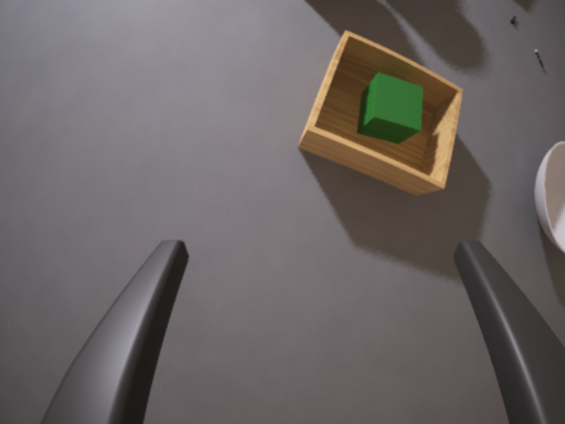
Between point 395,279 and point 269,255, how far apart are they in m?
0.13

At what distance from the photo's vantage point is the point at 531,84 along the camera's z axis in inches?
12.82

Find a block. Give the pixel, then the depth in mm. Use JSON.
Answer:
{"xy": [390, 109], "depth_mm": 244}

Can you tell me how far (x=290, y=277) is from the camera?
275mm

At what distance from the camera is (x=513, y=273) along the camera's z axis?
29.9cm

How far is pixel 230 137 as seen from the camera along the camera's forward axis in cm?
27.9

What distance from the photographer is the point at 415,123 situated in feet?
0.81

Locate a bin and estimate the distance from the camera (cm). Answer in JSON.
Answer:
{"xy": [345, 117], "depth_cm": 28.8}

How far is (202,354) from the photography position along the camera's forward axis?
26.2 centimetres

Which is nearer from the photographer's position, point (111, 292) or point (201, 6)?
point (111, 292)

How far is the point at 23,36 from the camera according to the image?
0.26 m

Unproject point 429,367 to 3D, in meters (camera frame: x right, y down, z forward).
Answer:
(0.159, 0.171, 0.281)

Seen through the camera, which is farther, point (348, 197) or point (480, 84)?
point (480, 84)

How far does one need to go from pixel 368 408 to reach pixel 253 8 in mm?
454

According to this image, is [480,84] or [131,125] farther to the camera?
[480,84]

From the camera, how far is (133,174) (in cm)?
26.9

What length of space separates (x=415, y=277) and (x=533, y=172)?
237mm

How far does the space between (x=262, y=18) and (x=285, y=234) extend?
234 mm

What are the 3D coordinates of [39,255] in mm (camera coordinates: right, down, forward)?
(-257, 42, 253)
